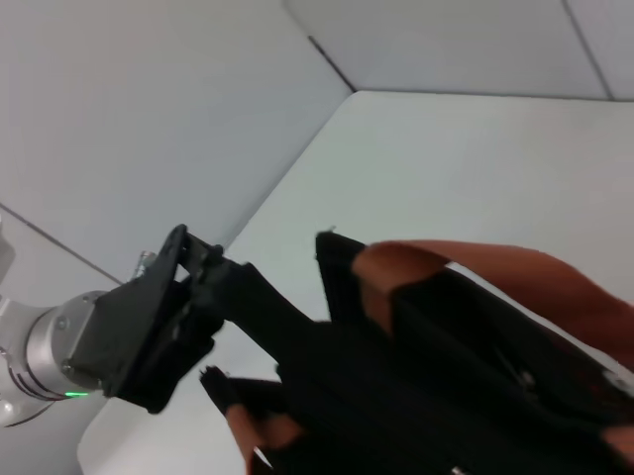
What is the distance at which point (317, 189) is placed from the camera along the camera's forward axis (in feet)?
2.46

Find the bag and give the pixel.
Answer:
(446, 375)

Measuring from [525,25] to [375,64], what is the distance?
0.867 feet

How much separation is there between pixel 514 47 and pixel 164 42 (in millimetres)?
412

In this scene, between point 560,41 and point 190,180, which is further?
point 190,180

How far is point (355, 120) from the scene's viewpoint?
79.5 cm

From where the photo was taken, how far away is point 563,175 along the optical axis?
505 mm

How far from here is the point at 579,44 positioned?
49.5 cm

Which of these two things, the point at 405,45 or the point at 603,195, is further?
the point at 405,45

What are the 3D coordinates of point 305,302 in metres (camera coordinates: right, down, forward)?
(-0.019, 0.066, 0.626)

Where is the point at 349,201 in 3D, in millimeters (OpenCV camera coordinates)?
(29, -43, 687)

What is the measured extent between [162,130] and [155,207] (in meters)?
0.10

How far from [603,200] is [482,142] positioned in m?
0.16

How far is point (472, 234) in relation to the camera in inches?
20.91

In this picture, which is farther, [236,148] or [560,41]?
[236,148]

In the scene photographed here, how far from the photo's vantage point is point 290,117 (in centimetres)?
84.3

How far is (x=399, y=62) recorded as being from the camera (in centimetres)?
71.8

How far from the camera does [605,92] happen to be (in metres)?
0.52
